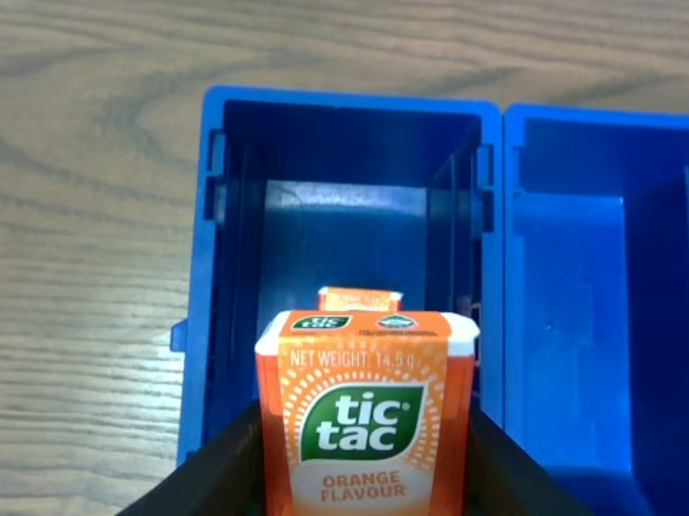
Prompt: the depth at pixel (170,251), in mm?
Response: 231 mm.

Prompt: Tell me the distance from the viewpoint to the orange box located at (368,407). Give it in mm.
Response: 77 mm.

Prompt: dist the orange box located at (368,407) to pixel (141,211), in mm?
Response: 194 mm.

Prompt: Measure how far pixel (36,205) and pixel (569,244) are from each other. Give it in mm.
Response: 269 mm.

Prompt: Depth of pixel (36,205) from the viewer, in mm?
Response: 231 mm.

